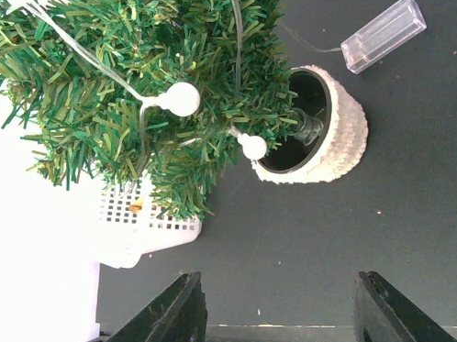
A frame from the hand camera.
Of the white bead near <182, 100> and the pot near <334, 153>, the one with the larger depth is the pot.
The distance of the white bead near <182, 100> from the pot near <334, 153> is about 16cm.
